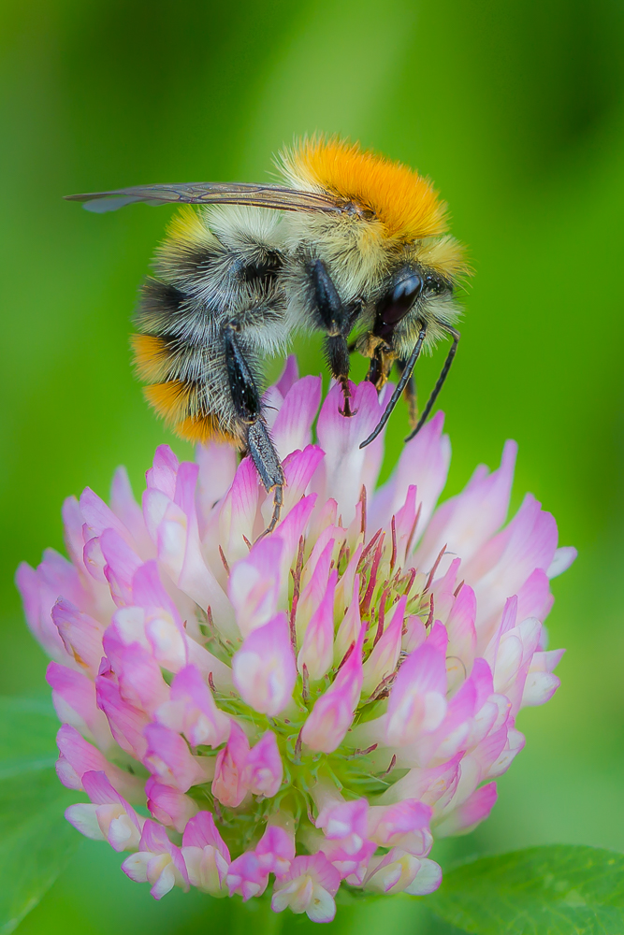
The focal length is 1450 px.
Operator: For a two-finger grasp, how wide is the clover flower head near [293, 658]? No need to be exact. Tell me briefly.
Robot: Maybe 2 cm.
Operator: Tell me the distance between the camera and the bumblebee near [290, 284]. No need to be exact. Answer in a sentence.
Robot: I'd estimate 6 cm.
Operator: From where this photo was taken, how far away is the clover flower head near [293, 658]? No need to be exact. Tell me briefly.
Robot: Somewhere near 5 cm.
